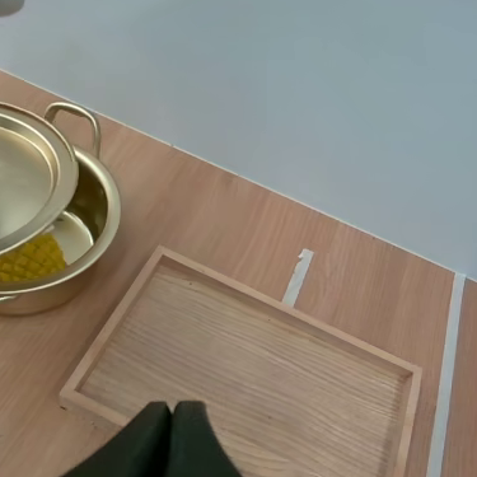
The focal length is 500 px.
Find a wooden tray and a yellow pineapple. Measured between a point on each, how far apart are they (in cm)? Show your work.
Wooden tray: at (253, 386), depth ≈ 40.8 cm
Yellow pineapple: at (27, 260), depth ≈ 37.3 cm
Difference across the image ≈ 20.1 cm
Depth difference = 40.8 - 37.3 = 3.5 cm
Total distance = √(difference across the image² + depth difference²) = √(20.1² + 3.5²) = 20.4 cm
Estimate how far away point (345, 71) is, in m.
0.406
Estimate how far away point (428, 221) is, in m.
0.497
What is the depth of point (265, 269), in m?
0.485
